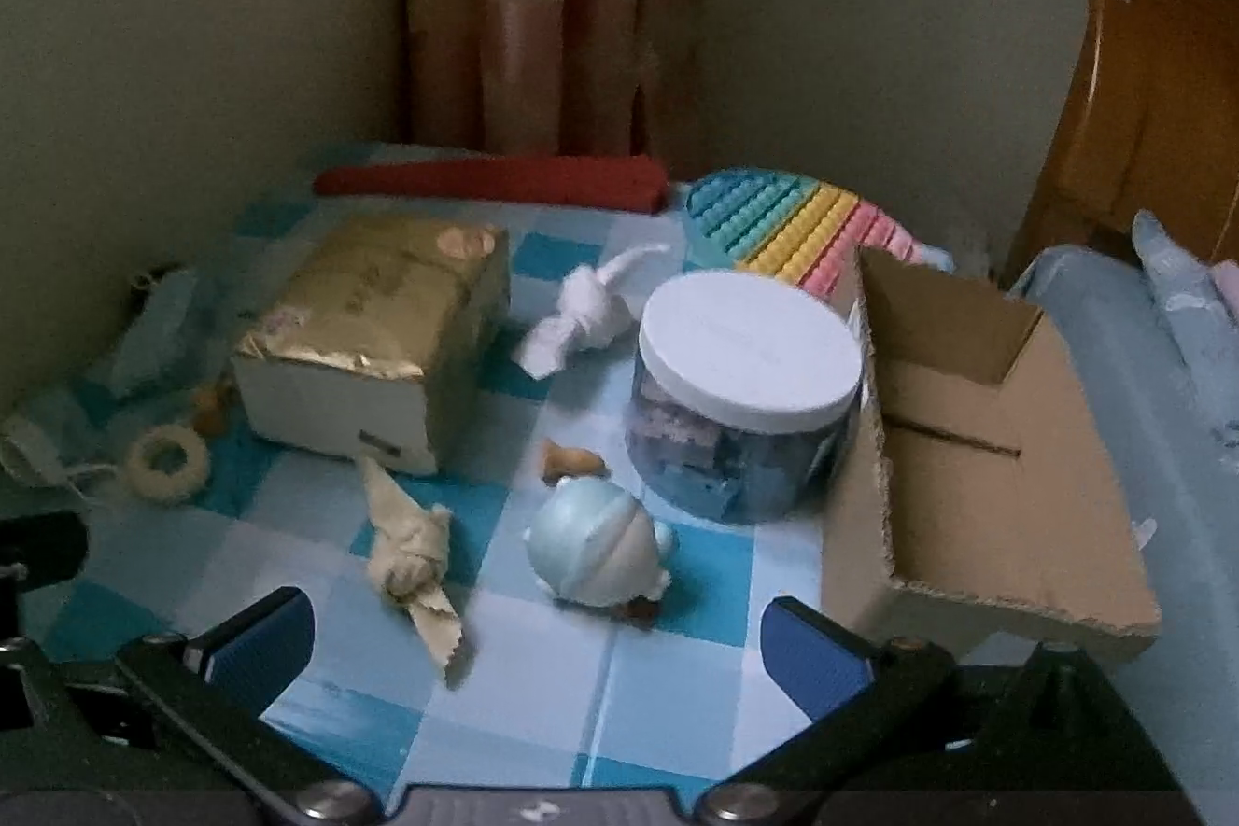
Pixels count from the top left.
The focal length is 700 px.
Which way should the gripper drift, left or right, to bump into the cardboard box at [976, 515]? right
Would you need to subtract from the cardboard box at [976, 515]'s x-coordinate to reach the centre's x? yes
